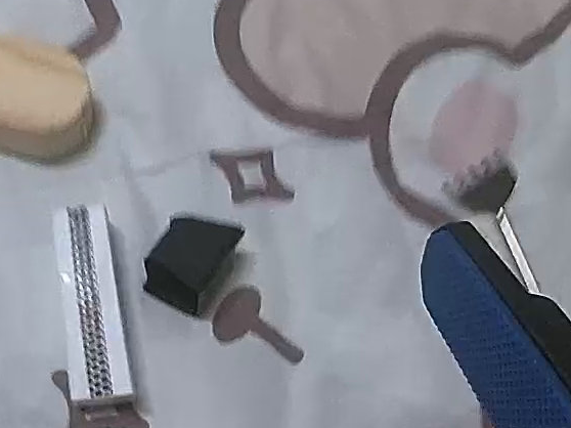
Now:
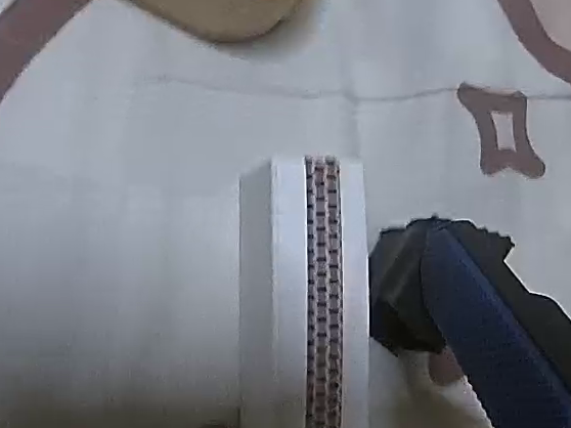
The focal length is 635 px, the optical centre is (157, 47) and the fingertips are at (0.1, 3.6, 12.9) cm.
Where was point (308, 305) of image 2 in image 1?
[79, 286]
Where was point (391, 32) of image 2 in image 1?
[155, 133]
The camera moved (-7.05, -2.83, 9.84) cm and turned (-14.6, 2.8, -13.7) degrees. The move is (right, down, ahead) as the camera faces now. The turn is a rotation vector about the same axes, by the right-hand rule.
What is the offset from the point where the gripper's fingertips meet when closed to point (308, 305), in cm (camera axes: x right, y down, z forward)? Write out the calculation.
Same point in image 1: (79, 286)
Lens distortion: too large to triangulate
Estimated depth: about 10.0 cm
Right of the camera: about 2.6 cm
Down from the camera: about 4.4 cm
From the fingertips = (right, down, depth) - fingertips = (2.6, 4.4, 10.0) - (0.1, 3.6, 12.9) = (2.5, 0.8, -2.9) cm
If I closed now, would that point be between the fingertips? maybe
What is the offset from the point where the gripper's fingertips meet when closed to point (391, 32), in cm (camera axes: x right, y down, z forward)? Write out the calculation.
Same point in image 1: (155, 133)
Lens distortion: small
With the camera's turn undone = (155, 133) rotated by (14.6, -2.8, 13.7) degrees = (123, -35)
Disparity in x = 123 - 391 = -268 px
Pixels from centre = 123 - 157 = -34 px
Depth = (focal length * move right - pixels from centre * move ahead) / disparity = (635 * (-7.05) - (-34) * 9.84) / (-268) = (-4476.75 - (-334.56)) / (-268) = -4142.19 / (-268) = 15.5 cm
Right of the camera: about 6.0 cm
Down from the camera: about -0.4 cm
From the fingertips = (right, down, depth) - fingertips = (6.0, -0.4, 15.5) - (0.1, 3.6, 12.9) = (5.9, -4.0, 2.6) cm
If I closed now, would that point be between the fingertips? no
